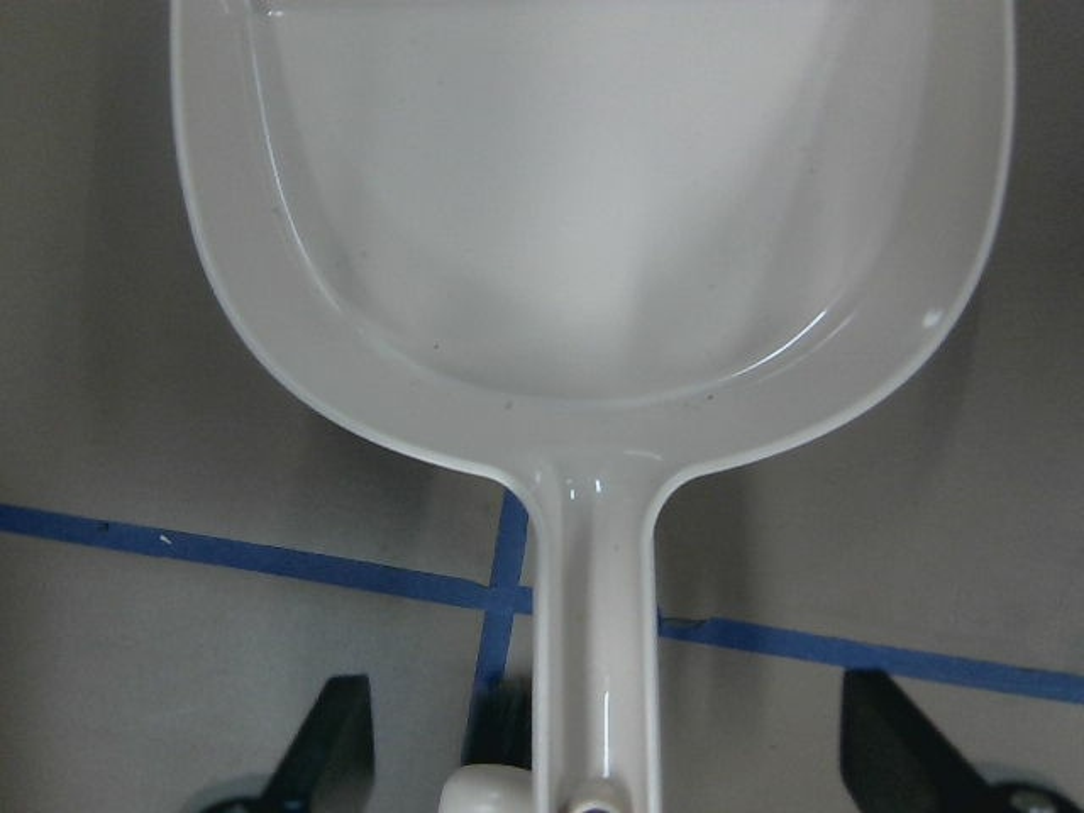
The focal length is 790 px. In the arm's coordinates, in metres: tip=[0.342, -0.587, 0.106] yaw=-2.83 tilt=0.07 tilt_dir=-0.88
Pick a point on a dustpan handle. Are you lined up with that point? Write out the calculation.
Dustpan handle: at (595, 678)
Where the gripper would land: (599, 640)
Error right in the picture ≈ -0.001 m
Error up in the picture ≈ -0.009 m
Picture right, in the arm's axes = (cos(yaw), sin(yaw)) = (cos(-2.83), sin(-2.83)) = (-0.952, -0.307)
Picture up, in the arm's axes = (-sin(yaw), cos(yaw)) = (0.307, -0.952)
Move = error right · picture right + error up · picture up = -0.001 · (-0.952, -0.307) + (-0.009) · (0.307, -0.952) = (-0.002, 0.009) m
Goal = tip + move = (0.342, -0.587) + (-0.002, 0.009) = (0.340, -0.578) m
Length of the move = √((-0.002)² + 0.009²) = 0.009 m
Lined up (within 0.02 m)? 0.009 < 0.02, so yes
